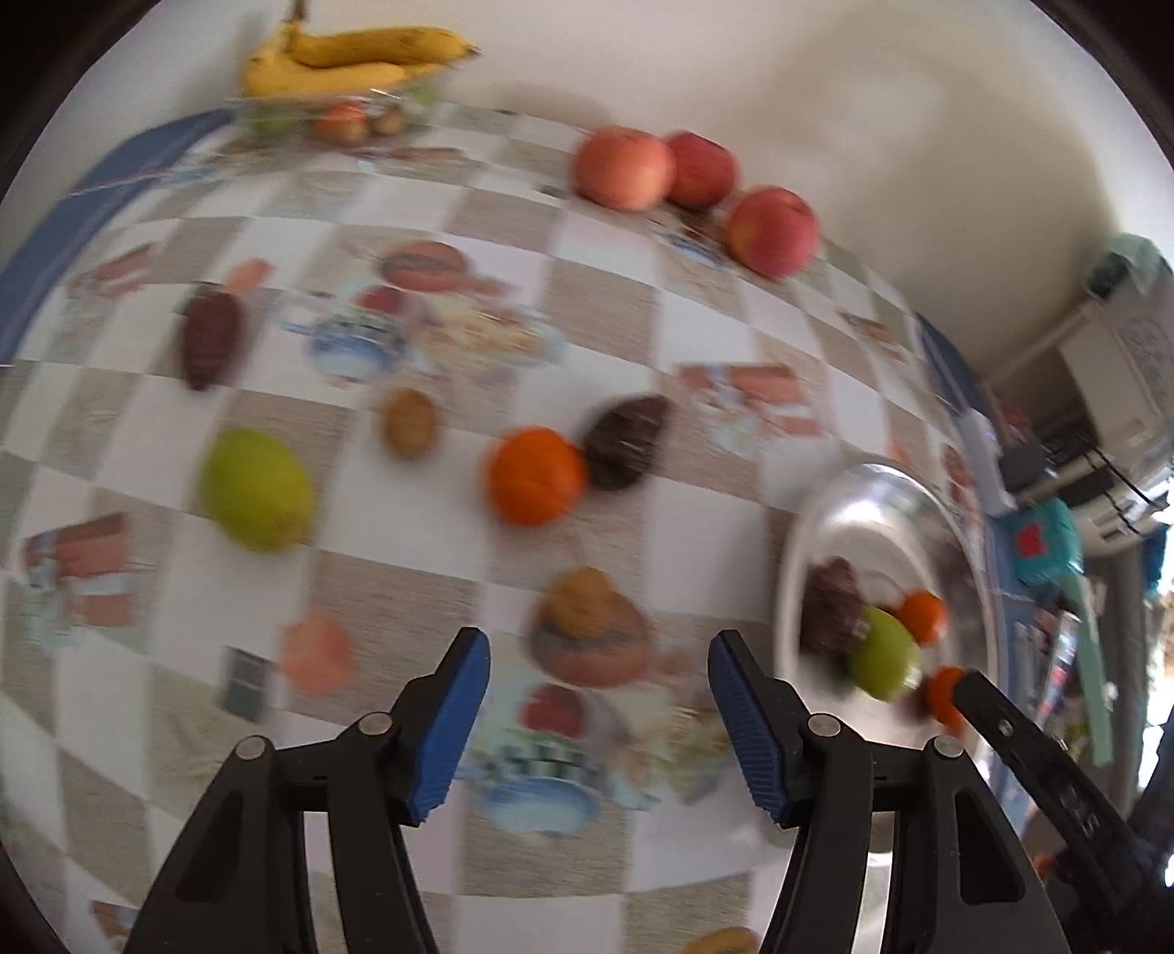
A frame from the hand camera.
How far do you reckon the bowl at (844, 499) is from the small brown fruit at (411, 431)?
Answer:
22.0 centimeters
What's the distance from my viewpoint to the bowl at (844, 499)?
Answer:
22.5 centimeters
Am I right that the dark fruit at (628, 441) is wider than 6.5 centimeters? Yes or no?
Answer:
no
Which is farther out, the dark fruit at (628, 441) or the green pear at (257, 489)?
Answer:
the dark fruit
